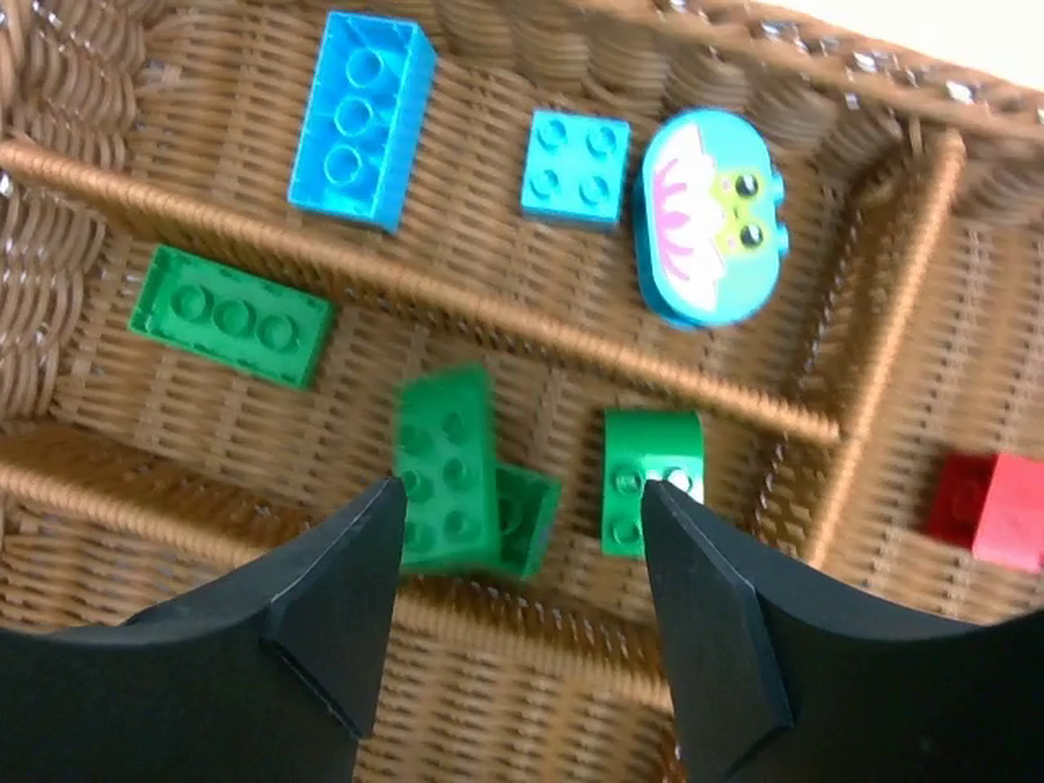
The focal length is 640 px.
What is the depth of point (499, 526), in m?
0.210
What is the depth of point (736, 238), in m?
0.191
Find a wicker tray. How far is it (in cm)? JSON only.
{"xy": [157, 465], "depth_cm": 21.8}
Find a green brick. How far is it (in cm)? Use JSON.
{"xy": [444, 455], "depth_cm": 19.2}
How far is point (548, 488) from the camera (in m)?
0.210
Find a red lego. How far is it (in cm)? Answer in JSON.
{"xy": [987, 513], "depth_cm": 18.9}
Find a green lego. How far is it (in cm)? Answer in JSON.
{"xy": [252, 325], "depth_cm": 22.1}
